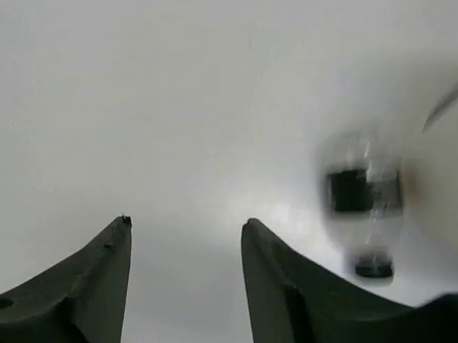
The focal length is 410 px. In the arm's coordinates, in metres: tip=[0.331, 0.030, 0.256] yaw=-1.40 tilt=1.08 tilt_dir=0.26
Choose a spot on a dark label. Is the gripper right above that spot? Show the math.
Dark label: at (360, 198)
Spot straight below the gripper: (235, 244)
Gap right in the picture ≈ 0.112 m
Gap up in the picture ≈ 0.037 m
Picture right, in the arm's axes = (cos(yaw), sin(yaw)) = (cos(-1.40), sin(-1.40)) = (0.170, -0.985)
Picture up, in the arm's axes = (-sin(yaw), cos(yaw)) = (0.985, 0.170)
Move = gap right × picture right + gap up × picture up = 0.112 × (0.170, -0.985) + 0.037 × (0.985, 0.170) = (0.055, -0.104) m
Goal = tip + move = (0.331, 0.030) + (0.055, -0.104) = (0.386, -0.074) m
Distance to move = √(0.055² + (-0.104)²) = 0.118 m
Lined up (within 0.02 m)? 0.118 ≥ 0.02, so no
